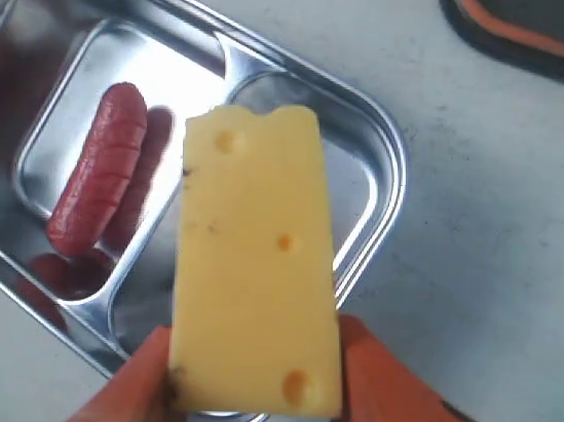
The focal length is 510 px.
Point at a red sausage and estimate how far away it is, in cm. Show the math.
Pixel: (97, 185)
Opposite edges: (65, 255), (137, 90)
Apparent span = sqrt((137 - 65)^2 + (255 - 90)^2) = 180 px
Real span ≈ 9.2 cm
Distance from the camera = focal length * real span / apparent span = 510 * 9.2 / 180 = 26.1 cm
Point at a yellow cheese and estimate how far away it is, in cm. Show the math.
Pixel: (257, 339)
Opposite edges: (255, 115), (255, 412)
Apparent span = 412 - 115 = 297 px
Real span ≈ 6.1 cm
Distance from the camera = focal length * real span / apparent span = 510 * 6.1 / 297 = 10.5 cm
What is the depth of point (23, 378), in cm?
29.6
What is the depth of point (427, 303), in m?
0.23
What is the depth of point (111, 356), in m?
0.22
